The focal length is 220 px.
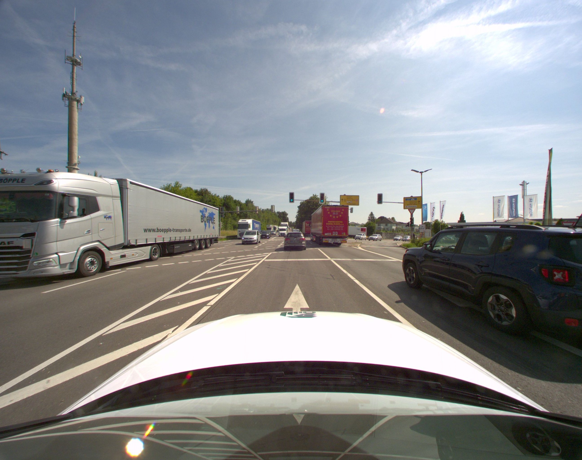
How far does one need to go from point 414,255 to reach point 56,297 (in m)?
9.22

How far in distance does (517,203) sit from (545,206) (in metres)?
20.4

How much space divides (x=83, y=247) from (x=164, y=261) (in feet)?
13.6

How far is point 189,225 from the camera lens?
16.3 metres

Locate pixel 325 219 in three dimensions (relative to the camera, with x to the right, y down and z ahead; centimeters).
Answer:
(283, -84, 2048)

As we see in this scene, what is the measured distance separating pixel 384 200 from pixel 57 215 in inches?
1112

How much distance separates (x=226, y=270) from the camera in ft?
28.3

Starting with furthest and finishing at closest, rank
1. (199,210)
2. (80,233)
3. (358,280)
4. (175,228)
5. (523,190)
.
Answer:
(523,190), (199,210), (175,228), (80,233), (358,280)

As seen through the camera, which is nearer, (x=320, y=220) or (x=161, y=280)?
(x=161, y=280)

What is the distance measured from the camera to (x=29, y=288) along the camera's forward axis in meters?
6.67

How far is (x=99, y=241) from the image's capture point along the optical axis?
8.47m

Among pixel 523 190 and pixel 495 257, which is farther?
pixel 523 190

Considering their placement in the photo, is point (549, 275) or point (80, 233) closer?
point (549, 275)

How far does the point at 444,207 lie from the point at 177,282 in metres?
47.4

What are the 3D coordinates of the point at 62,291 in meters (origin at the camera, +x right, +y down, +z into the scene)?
(-6.53, 1.74, 6.11)

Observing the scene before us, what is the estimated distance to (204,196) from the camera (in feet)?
252

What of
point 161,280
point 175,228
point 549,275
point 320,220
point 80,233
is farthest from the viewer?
point 320,220

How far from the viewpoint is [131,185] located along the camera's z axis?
10.4 metres

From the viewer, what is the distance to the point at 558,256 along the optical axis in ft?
8.91

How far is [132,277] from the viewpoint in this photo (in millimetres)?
7802

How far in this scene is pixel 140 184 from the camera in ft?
35.8

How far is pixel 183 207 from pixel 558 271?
17032 mm

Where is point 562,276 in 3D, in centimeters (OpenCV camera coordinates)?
(323, 57, 263)
